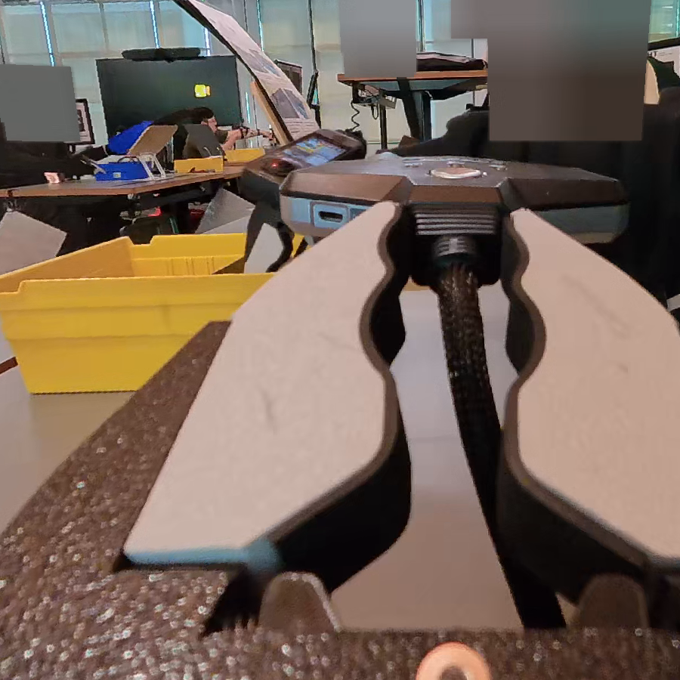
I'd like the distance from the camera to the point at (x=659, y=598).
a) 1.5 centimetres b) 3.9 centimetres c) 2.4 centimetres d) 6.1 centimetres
d) 6.1 centimetres

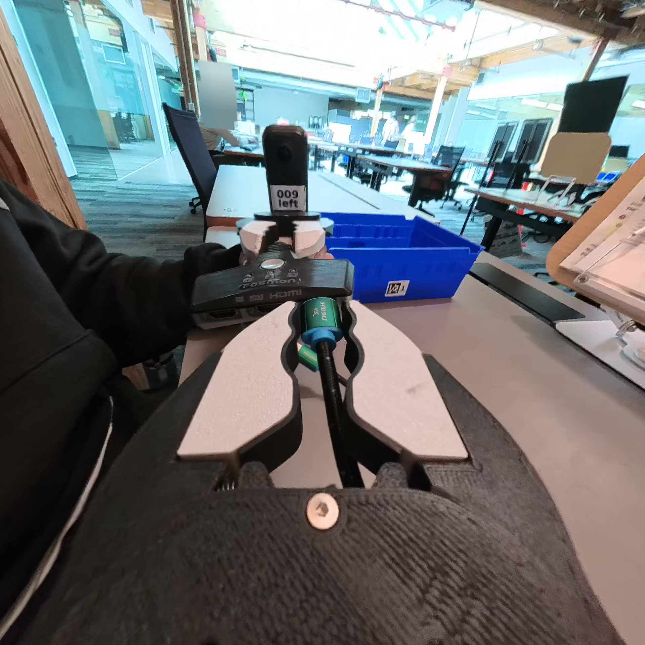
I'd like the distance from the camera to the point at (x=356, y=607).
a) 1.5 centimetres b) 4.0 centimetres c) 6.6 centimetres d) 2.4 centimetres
b) 4.0 centimetres

